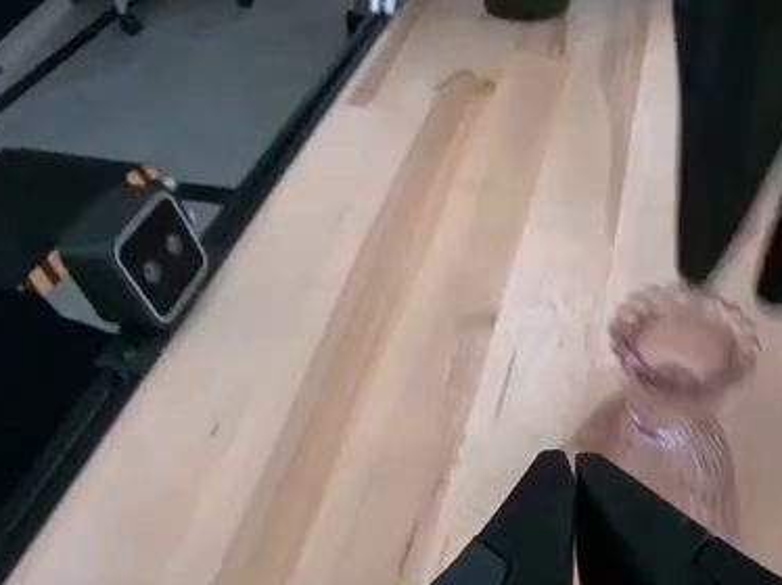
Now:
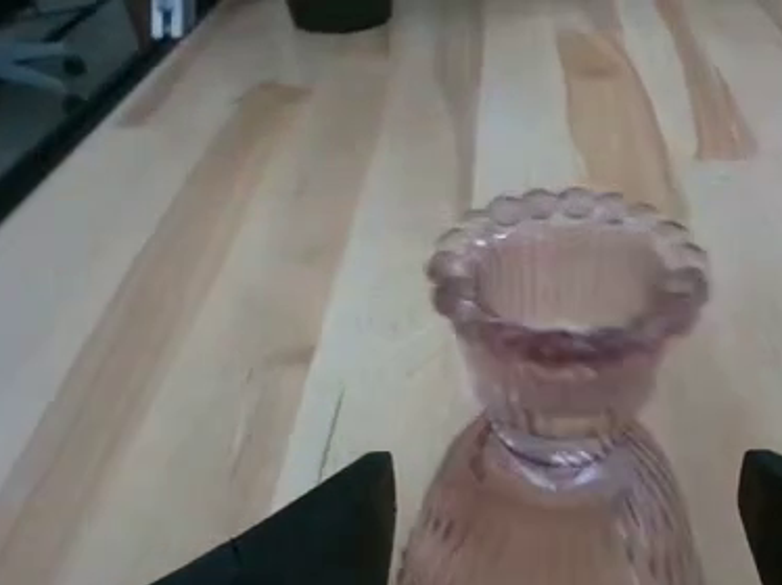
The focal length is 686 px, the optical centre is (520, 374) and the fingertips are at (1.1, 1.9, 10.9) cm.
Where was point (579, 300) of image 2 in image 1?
[688, 357]
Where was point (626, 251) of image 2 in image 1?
[718, 333]
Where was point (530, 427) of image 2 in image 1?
[647, 414]
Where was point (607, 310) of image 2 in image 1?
[701, 359]
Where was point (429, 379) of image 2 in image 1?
[574, 350]
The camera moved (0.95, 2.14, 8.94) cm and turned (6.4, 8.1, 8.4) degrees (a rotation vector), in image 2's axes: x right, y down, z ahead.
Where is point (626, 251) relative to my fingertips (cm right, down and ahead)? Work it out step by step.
Same point in image 1: (718, 333)
Lens distortion: small
Without the rotation = (718, 333) rotated by (-6.4, -8.1, -8.4) degrees = (614, 389)
Parallax in y = 389 - 251 = 138 px
Pixels from centre = 389 - 374 = 15 px
Depth = (focal length * move down - pixels from centre * move ahead) / parallax = (686 * 2.14 - 15 * 8.94) / 138 = (1468.04 - 134.1) / 138 = 1333.94 / 138 = 9.7 cm
Right of the camera = (x - centre x) * depth / focal length = (626 - 520) * 9.7 / 686 = 1.5 cm
Down from the camera = (y - centre y) * depth / focal length = (251 - 374) * 9.7 / 686 = -1.7 cm
From the fingertips = (right, down, depth) - fingertips = (1.5, -1.7, 9.7) - (1.1, 1.9, 10.9) = (0.4, -3.6, -1.2) cm
Would the fingertips close on that exact spot? no
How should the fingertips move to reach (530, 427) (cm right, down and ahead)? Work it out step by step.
Same point in image 1: (647, 414)
Lens distortion: small
Without the rotation = (647, 414) rotated by (-6.4, -8.1, -8.4) degrees = (560, 478)
Parallax in y = 478 - 427 = 51 px
Pixels from centre = 478 - 374 = 104 px
Depth = (focal length * move down - pixels from centre * move ahead) / parallax = (686 * 2.14 - 104 * 8.94) / 51 = (1468.04 - 929.76) / 51 = 538.28 / 51 = 10.6 cm
Right of the camera = (x - centre x) * depth / focal length = (530 - 520) * 10.6 / 686 = 0.2 cm
Down from the camera = (y - centre y) * depth / focal length = (427 - 374) * 10.6 / 686 = 0.8 cm
From the fingertips = (right, down, depth) - fingertips = (0.2, 0.8, 10.6) - (1.1, 1.9, 10.9) = (-0.9, -1.1, -0.3) cm
Would the fingertips close on that exact spot? maybe
